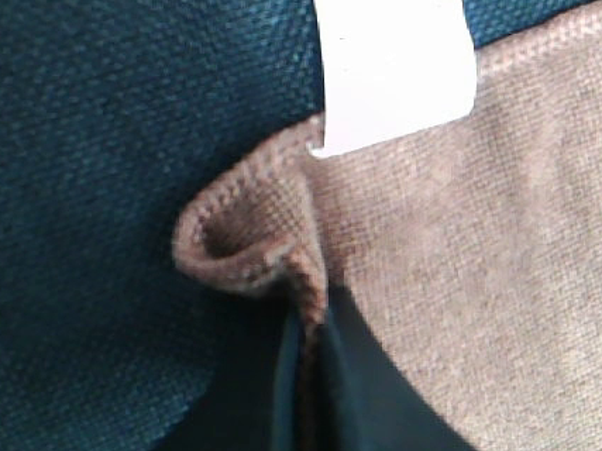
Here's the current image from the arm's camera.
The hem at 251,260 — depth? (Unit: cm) 10.6cm.
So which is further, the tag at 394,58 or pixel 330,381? The tag at 394,58.
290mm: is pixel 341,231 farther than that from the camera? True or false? False.
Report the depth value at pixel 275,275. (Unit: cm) 10.7cm.
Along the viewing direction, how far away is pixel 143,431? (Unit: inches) 4.7in.
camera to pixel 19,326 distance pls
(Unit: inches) 4.3in.
